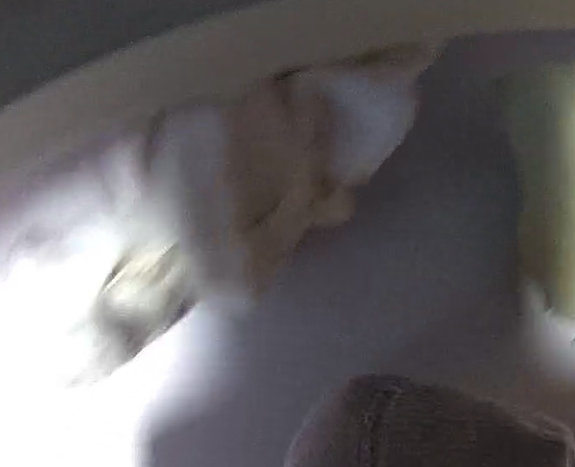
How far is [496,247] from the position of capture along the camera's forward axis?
15.0 cm

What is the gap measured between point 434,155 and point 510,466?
104 mm

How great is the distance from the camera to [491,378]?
13.6 centimetres

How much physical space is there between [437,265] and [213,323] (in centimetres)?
6.7

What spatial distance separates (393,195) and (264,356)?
0.062m

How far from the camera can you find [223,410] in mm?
138

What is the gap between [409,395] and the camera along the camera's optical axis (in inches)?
3.95

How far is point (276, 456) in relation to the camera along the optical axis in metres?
0.132

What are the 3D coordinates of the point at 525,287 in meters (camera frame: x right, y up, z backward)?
(0.072, -0.014, -0.146)

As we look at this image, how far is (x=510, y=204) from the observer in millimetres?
156

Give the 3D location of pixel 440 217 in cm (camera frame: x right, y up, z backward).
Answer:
(4.6, 0.6, -15.4)

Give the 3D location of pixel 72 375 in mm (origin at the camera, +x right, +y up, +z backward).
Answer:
(-65, -37, -142)

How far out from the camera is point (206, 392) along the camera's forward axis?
0.140 m

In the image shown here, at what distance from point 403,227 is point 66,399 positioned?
114 millimetres

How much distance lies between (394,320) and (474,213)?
0.043 m

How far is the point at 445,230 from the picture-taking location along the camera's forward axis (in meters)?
0.153

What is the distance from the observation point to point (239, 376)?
14.1cm

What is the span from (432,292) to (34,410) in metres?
0.127
